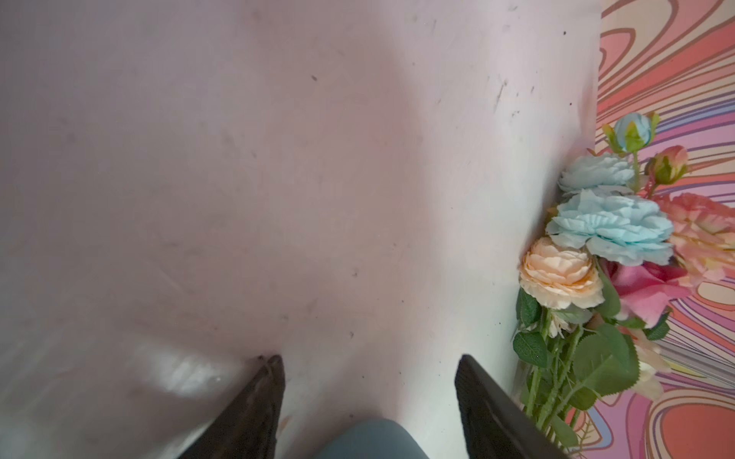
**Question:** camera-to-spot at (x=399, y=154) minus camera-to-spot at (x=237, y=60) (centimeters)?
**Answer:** About 4.7 centimetres

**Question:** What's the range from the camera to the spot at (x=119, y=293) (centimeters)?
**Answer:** About 6.3 centimetres

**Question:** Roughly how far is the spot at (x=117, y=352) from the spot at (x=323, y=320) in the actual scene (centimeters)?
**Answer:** About 6.1 centimetres

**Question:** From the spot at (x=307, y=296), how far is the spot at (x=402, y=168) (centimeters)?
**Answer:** About 6.6 centimetres

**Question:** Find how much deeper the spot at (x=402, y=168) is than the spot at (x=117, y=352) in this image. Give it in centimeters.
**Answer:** About 5.4 centimetres

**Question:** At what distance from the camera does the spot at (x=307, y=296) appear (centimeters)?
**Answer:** About 9.9 centimetres

